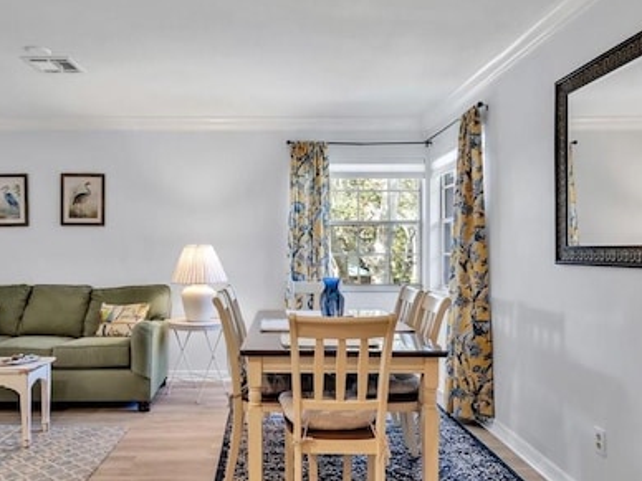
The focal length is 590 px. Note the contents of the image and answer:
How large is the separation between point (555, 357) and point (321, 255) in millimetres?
2545

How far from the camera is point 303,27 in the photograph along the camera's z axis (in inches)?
129

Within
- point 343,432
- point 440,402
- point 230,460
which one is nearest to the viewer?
point 343,432

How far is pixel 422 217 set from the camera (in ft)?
18.7

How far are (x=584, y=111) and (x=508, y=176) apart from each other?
940 millimetres

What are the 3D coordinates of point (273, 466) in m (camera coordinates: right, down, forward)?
(-0.26, 1.25, 3.24)

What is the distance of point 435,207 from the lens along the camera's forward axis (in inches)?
216

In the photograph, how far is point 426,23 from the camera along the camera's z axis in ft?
10.9

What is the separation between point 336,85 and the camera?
445cm

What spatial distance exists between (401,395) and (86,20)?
8.36 feet

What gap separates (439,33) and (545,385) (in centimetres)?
204

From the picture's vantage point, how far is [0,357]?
4.06 m

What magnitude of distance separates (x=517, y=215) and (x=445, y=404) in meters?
1.63

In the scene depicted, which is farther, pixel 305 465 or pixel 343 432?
pixel 305 465

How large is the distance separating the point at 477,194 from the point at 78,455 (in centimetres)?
303

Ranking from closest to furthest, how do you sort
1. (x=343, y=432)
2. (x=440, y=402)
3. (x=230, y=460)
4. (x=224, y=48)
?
1. (x=343, y=432)
2. (x=230, y=460)
3. (x=224, y=48)
4. (x=440, y=402)

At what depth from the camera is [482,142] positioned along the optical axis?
4199 mm

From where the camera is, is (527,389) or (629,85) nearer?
(629,85)

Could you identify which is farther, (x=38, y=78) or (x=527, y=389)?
(x=38, y=78)

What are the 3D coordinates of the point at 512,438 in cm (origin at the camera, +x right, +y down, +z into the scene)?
(115, 120, 367)

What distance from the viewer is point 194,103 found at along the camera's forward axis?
491 centimetres

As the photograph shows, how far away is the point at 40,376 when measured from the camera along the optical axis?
12.4 ft

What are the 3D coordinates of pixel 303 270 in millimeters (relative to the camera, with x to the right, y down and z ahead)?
(-163, 269, 5335)
